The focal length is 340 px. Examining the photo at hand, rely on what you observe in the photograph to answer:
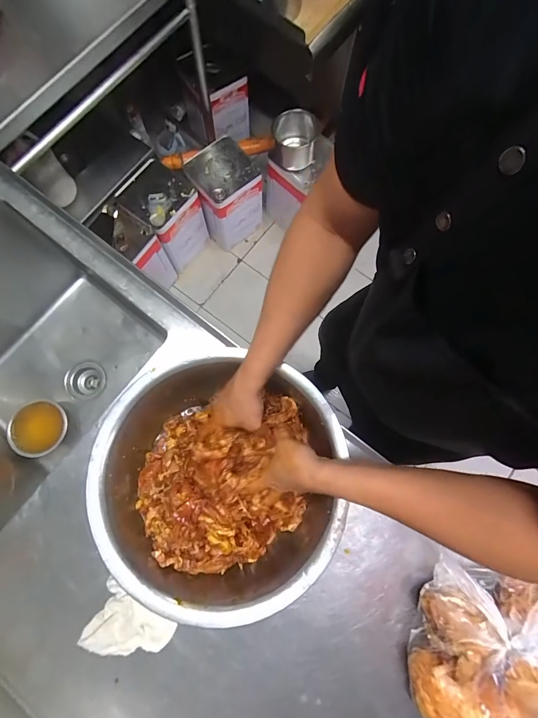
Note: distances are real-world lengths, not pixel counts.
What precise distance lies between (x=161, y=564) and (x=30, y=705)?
0.344 meters

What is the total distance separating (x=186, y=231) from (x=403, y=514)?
1.394 meters

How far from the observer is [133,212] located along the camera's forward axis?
51.66 inches

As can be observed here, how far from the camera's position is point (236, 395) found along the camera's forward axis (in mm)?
494

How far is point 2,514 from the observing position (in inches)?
30.62

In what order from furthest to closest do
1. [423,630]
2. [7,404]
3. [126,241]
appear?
1. [126,241]
2. [7,404]
3. [423,630]

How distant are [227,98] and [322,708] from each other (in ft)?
6.461

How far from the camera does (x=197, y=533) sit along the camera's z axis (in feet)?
1.700

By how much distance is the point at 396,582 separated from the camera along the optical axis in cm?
58.2

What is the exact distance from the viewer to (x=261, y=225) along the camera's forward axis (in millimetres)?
1637

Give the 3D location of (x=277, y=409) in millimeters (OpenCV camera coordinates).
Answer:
(14, 87, 579)

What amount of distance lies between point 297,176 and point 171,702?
5.018ft

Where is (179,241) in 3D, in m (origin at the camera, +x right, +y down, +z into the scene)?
(-0.393, -0.517, 1.477)

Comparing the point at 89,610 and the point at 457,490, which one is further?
the point at 89,610

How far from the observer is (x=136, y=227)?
1299mm

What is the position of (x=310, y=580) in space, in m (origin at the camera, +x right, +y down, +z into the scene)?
(0.058, 0.306, 0.465)

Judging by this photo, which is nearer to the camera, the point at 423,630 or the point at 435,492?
the point at 435,492

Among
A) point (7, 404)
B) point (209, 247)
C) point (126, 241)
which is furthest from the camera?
point (209, 247)

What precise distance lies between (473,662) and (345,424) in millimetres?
1033

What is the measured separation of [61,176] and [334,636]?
5.178 ft

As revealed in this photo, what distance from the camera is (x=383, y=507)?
0.407 metres

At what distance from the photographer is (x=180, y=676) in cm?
54.3
